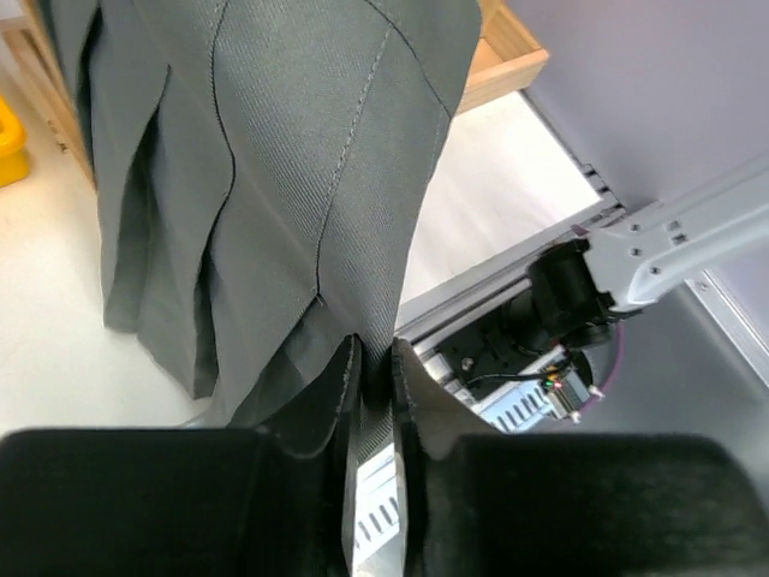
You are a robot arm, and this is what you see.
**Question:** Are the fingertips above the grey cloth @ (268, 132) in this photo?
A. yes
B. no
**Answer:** B

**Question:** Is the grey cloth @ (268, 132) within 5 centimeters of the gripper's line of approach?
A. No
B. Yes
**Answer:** A

